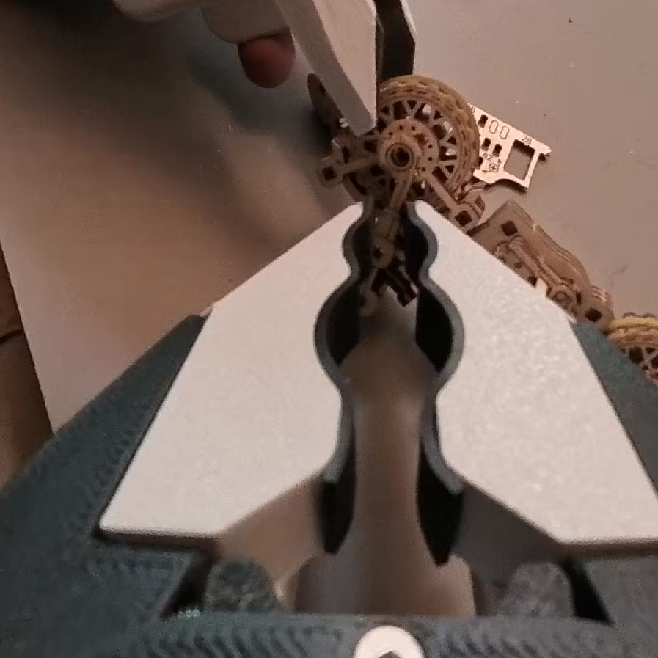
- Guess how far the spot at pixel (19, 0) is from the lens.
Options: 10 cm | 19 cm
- 19 cm
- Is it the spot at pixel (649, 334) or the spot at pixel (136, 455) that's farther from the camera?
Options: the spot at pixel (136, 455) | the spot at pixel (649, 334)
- the spot at pixel (649, 334)
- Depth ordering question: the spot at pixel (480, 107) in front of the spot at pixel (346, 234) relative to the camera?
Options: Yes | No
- No
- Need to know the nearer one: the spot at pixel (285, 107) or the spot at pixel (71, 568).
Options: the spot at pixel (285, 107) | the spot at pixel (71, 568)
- the spot at pixel (71, 568)
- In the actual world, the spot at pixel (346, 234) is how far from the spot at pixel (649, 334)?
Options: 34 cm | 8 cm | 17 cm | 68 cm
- 8 cm
